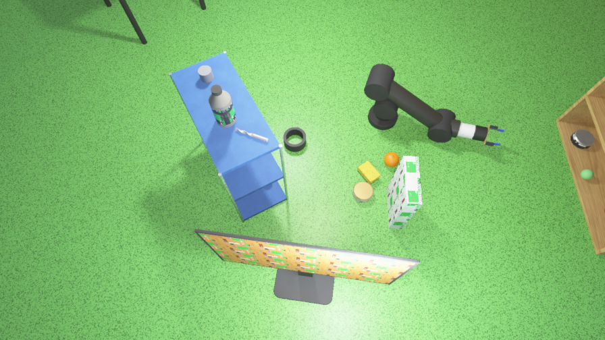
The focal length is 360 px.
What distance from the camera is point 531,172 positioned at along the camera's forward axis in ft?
5.09

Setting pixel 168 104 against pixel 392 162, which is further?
pixel 168 104

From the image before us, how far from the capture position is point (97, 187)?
1.54 m

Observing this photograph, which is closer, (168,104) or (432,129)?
(432,129)

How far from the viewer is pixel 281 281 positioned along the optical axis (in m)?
1.35

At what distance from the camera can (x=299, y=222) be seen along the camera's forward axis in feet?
4.79

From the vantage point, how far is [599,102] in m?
1.46

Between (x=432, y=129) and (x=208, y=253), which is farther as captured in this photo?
(x=432, y=129)

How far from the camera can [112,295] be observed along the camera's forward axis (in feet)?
4.41

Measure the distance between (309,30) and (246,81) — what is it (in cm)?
46.5

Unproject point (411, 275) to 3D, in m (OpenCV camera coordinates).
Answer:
(0.414, 0.401, 1.366)

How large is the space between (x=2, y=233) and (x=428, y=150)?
71.23 inches

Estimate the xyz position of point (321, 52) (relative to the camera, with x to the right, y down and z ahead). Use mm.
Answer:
(96, -608, 1860)

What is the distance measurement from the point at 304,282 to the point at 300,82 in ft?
3.12

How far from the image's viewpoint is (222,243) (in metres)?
1.01

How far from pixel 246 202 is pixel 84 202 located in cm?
68.1

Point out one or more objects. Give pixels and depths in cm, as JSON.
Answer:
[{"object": "bottle", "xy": [222, 106], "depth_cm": 103.8}, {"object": "box", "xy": [404, 192], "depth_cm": 123.2}, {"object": "sponge", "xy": [369, 172], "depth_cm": 151.8}]

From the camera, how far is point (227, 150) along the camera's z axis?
43.09 inches
